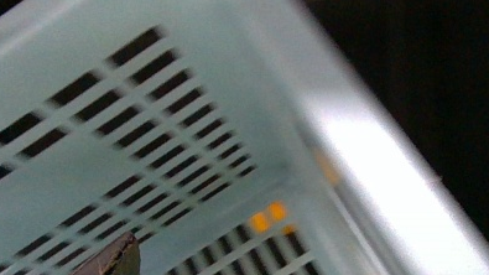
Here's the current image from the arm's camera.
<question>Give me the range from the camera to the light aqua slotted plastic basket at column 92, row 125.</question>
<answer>The camera is 21.6 cm from the light aqua slotted plastic basket at column 92, row 125.</answer>
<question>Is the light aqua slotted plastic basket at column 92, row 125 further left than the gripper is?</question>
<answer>yes</answer>
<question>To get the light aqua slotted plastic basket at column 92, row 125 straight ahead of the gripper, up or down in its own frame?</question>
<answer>In the gripper frame, pointing straight at the light aqua slotted plastic basket at column 92, row 125 requires the gripper to move down.</answer>
